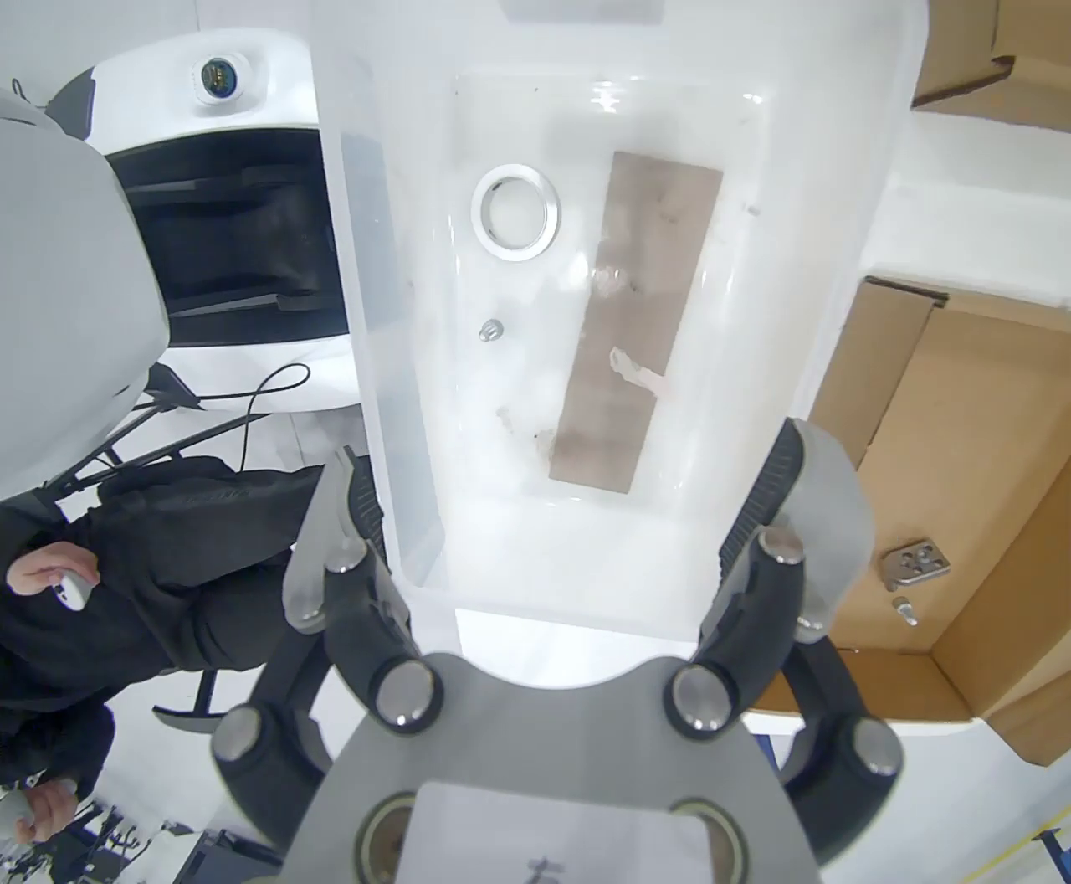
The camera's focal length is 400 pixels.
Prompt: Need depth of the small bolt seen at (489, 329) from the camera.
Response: 0.252 m.

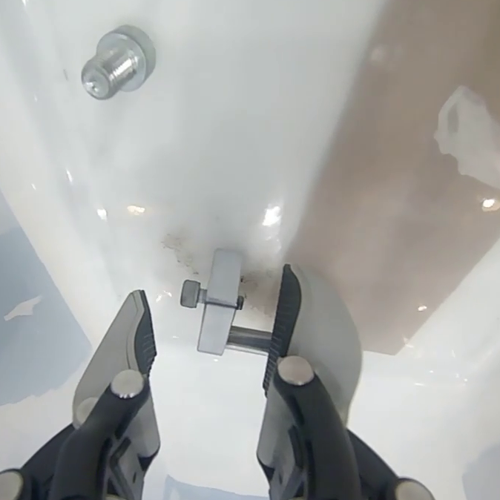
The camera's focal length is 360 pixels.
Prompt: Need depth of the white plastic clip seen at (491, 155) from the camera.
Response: 0.091 m.

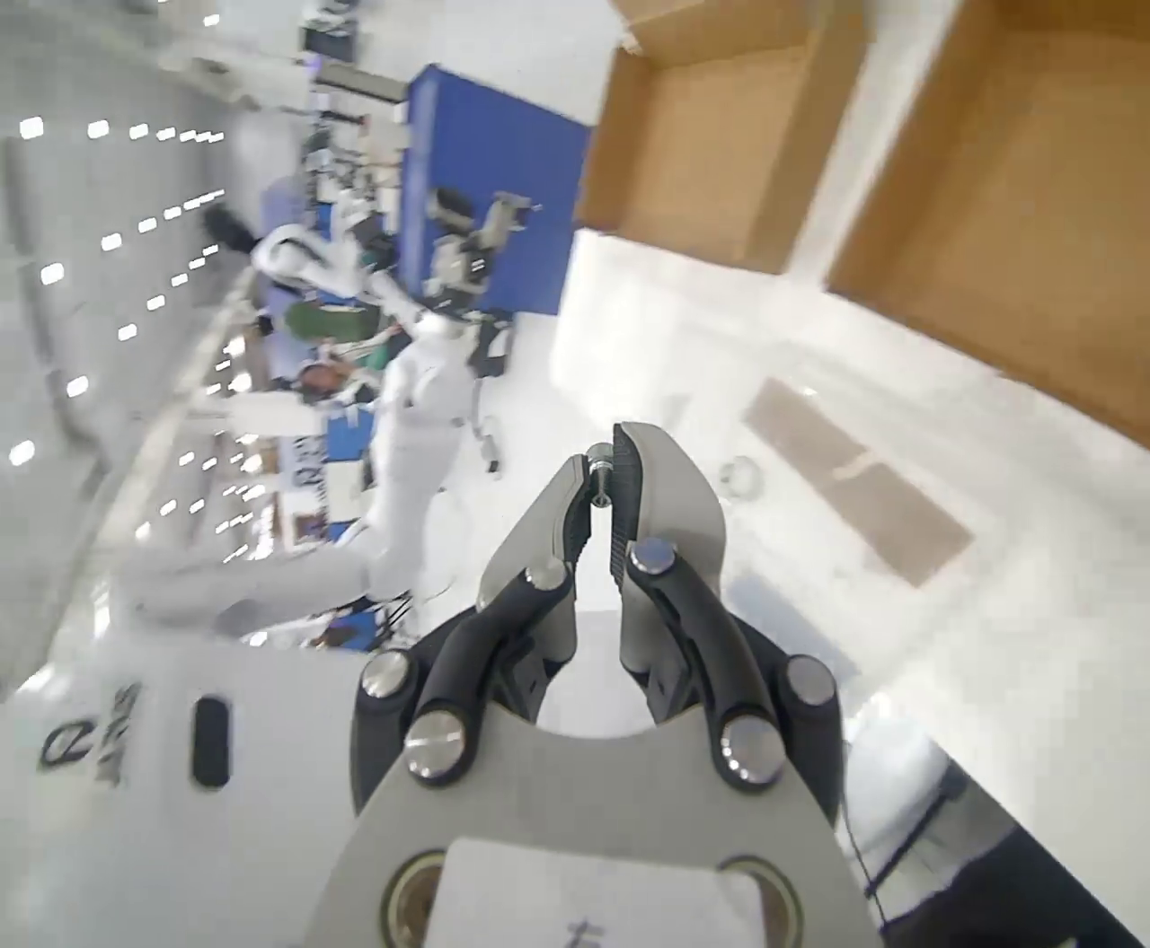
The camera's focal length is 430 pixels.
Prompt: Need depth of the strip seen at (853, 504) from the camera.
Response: 0.371 m.

